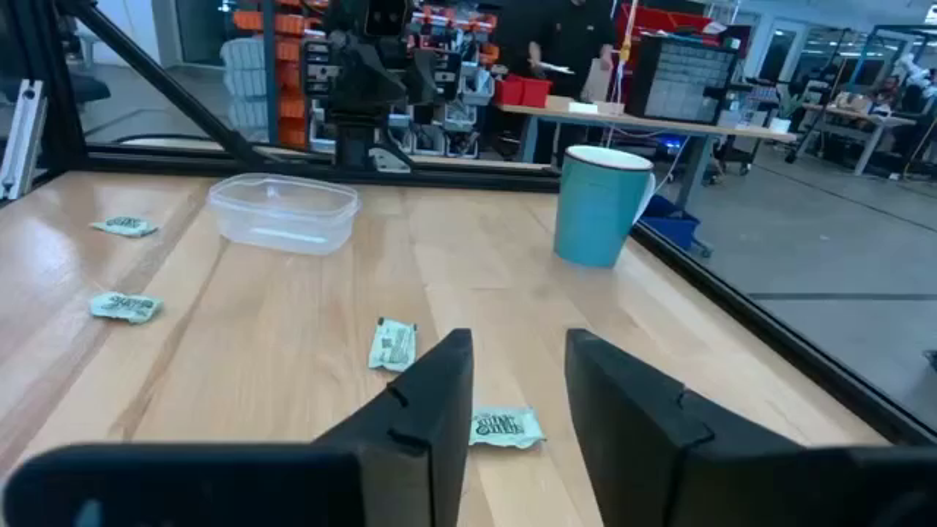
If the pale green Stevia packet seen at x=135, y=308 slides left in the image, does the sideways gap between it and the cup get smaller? No
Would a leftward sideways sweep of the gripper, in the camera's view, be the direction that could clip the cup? No
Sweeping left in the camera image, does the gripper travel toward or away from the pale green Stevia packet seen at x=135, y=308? Toward
